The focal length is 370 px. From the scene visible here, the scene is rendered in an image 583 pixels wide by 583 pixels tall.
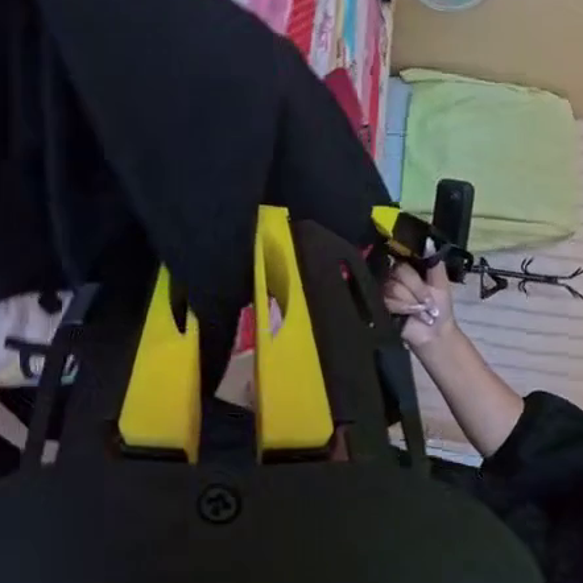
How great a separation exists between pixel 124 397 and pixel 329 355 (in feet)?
0.14

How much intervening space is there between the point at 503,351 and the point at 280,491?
247.4cm

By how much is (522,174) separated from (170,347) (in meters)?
2.28

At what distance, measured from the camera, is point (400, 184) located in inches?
78.00

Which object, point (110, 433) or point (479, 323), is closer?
point (110, 433)

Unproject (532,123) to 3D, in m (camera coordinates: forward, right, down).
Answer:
(1.762, 1.429, -0.875)

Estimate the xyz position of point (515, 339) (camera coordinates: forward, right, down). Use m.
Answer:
(2.095, 1.369, 0.342)

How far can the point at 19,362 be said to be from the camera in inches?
8.21

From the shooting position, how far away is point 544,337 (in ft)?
6.65

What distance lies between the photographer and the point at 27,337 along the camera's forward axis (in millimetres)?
210

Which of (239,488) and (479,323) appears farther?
(479,323)

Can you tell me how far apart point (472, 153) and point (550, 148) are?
1.627ft

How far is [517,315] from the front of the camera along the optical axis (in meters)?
2.08

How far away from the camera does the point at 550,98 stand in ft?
5.62

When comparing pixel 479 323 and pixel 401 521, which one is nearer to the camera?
pixel 401 521

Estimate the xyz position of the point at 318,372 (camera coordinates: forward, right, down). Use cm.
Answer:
(7.8, 0.6, 1.7)

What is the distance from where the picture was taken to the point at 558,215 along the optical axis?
179.6 cm

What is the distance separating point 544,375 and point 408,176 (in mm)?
1489

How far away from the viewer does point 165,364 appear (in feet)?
0.24

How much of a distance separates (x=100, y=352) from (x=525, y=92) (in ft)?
8.11

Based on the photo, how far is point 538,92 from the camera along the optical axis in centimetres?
172.6
